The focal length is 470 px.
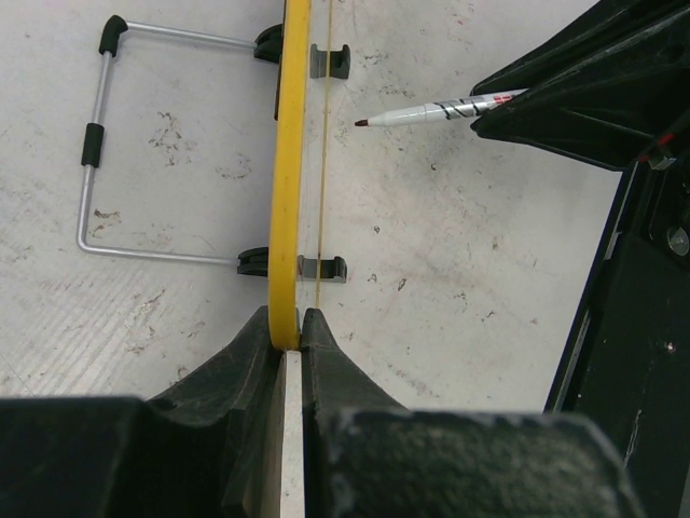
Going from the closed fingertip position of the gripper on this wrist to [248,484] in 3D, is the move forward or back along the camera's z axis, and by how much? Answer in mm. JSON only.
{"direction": "back", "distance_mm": 79}

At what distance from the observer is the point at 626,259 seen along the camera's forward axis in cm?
44.5

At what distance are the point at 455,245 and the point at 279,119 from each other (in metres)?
0.297

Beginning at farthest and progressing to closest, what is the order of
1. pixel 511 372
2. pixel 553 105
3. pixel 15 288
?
pixel 511 372, pixel 15 288, pixel 553 105

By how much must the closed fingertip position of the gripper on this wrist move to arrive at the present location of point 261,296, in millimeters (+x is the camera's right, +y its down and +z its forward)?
(-38, 6, 157)

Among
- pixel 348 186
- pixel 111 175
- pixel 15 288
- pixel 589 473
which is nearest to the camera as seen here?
pixel 589 473

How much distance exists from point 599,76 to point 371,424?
231 mm

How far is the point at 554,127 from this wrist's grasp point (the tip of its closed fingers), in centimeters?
17.2

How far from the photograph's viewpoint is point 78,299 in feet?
0.852

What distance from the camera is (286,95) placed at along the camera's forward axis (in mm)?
99

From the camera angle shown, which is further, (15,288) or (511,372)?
(511,372)

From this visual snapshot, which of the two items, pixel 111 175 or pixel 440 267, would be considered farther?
pixel 440 267

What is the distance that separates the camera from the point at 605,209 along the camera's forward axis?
456mm

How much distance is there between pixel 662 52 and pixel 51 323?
32.6cm

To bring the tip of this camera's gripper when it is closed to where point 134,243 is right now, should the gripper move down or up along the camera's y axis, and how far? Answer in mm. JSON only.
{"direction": "up", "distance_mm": 28}

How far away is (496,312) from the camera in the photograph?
1.249 feet

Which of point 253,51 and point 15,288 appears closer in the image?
point 15,288

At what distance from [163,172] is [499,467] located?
0.300m

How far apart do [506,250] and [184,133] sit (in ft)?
0.878

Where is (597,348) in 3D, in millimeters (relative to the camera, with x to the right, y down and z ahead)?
(215, 76, 414)

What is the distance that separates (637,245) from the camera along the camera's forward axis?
17.88 inches

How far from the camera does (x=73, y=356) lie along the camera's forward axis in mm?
253

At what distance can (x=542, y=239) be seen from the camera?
1.364ft

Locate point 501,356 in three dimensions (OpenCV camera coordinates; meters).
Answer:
(0.122, 0.077, 0.374)

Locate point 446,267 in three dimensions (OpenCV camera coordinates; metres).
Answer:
(0.078, 0.006, 0.369)

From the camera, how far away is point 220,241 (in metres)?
0.301

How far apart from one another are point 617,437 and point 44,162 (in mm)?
476
